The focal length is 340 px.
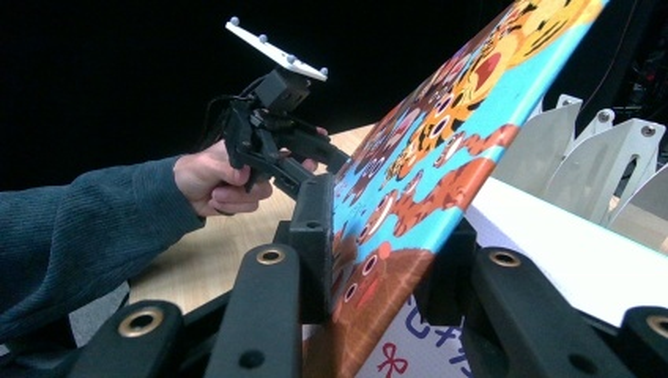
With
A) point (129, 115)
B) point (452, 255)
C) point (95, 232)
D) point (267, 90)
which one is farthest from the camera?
point (129, 115)

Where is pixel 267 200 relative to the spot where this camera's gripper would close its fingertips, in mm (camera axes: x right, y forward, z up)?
(-105, 384, -11)

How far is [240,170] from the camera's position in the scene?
0.305 meters

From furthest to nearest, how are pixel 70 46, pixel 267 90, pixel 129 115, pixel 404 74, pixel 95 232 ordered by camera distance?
1. pixel 404 74
2. pixel 129 115
3. pixel 70 46
4. pixel 95 232
5. pixel 267 90

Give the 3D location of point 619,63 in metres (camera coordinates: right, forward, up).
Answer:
(1.020, 1.211, 0.445)

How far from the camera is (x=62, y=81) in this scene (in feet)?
2.502

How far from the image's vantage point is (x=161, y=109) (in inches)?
34.49

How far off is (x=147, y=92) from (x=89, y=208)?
2.080 ft

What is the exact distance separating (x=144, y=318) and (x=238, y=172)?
250 millimetres

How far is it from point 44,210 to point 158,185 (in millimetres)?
103

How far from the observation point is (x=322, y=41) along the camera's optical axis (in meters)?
0.992

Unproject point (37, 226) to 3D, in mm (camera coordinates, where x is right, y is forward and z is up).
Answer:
(-269, 308, -34)

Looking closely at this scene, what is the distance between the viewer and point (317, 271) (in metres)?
0.082

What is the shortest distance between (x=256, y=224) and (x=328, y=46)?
0.727m

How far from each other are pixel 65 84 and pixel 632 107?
2013mm

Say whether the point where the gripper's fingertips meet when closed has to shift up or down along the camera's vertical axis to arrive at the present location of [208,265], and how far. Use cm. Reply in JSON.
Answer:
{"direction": "down", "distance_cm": 8.3}

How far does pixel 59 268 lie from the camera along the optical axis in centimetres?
31.2

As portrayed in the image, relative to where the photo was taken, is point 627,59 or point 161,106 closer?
point 161,106

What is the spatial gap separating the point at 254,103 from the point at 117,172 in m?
0.163

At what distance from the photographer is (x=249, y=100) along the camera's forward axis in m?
0.300

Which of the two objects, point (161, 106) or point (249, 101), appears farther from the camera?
point (161, 106)

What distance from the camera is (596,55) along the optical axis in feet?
3.978

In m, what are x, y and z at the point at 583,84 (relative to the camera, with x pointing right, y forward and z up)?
(0.939, 1.274, 0.392)

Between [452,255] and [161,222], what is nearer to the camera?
[452,255]

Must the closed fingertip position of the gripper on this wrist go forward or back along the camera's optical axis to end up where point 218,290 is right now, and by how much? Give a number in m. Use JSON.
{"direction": "forward", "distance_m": 0.253}

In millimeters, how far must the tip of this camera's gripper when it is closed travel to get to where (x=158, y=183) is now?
279

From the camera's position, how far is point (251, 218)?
18.32 inches
